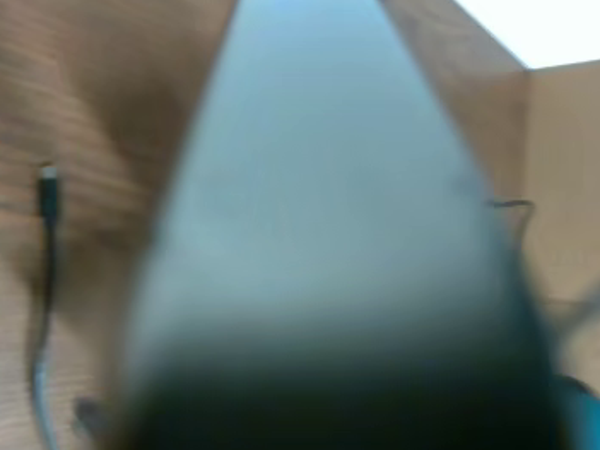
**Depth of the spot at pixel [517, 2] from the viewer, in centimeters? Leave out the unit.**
77.9

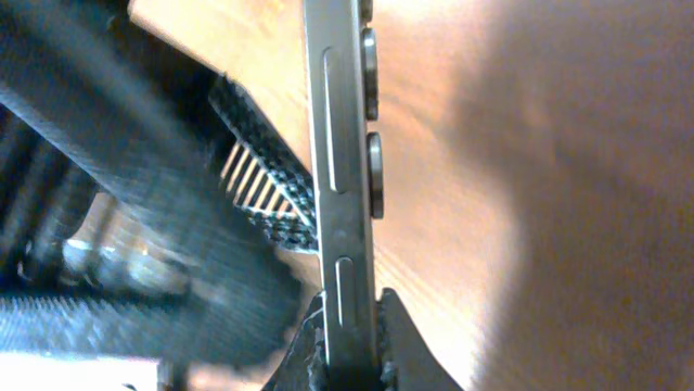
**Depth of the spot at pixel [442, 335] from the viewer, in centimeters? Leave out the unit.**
17.9

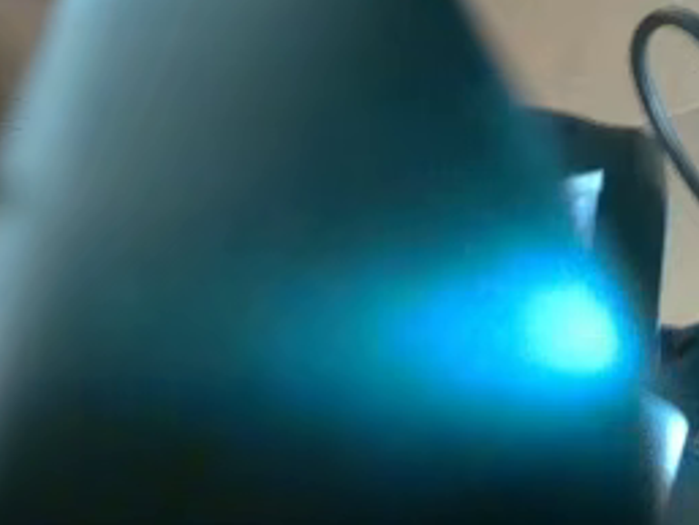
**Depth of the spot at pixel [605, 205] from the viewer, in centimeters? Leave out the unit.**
25.4

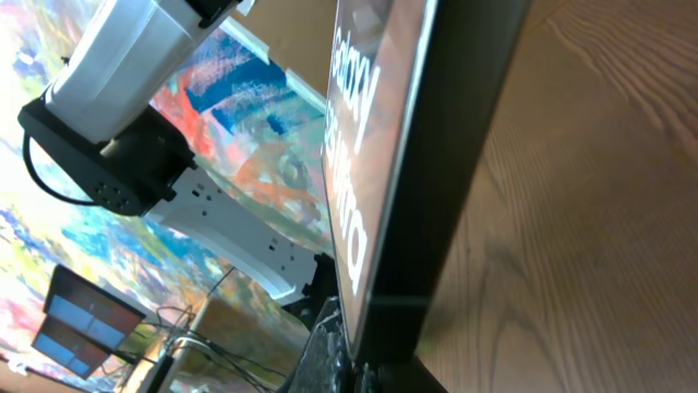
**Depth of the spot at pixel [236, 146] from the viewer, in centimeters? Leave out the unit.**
104.8

